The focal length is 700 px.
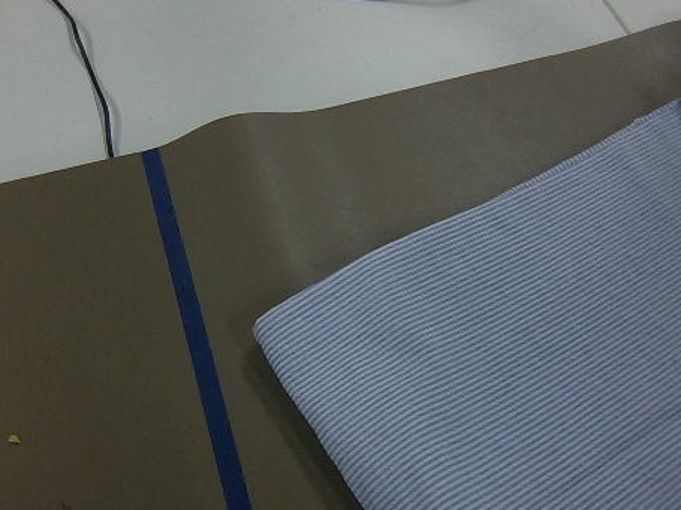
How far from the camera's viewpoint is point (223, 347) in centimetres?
33.3

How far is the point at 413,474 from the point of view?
0.298 meters

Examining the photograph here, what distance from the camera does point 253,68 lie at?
0.573m

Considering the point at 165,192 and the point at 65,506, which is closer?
the point at 65,506

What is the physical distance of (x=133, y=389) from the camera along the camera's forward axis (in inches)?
12.60

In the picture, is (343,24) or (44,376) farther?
(343,24)

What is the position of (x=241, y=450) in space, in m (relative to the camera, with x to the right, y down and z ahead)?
(-0.044, 0.087, 0.306)

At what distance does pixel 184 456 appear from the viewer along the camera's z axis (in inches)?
11.98

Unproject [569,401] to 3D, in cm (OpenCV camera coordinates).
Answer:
(10.6, 6.8, 31.9)

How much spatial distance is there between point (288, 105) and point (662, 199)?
0.948 feet

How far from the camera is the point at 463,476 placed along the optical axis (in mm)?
299

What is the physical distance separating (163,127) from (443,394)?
1.072ft

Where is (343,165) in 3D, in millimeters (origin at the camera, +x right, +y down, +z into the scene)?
(2, -50, 391)

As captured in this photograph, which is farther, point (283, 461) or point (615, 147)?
point (615, 147)

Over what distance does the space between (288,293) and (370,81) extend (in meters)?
0.275

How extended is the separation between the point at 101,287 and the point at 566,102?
0.284 meters

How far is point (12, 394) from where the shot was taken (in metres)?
0.317

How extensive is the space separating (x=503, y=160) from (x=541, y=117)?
41mm

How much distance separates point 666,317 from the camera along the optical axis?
343mm

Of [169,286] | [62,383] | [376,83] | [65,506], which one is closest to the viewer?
[65,506]

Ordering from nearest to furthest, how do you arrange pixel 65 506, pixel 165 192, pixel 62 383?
pixel 65 506 < pixel 62 383 < pixel 165 192

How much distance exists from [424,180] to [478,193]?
3.0cm

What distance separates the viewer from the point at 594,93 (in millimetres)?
422
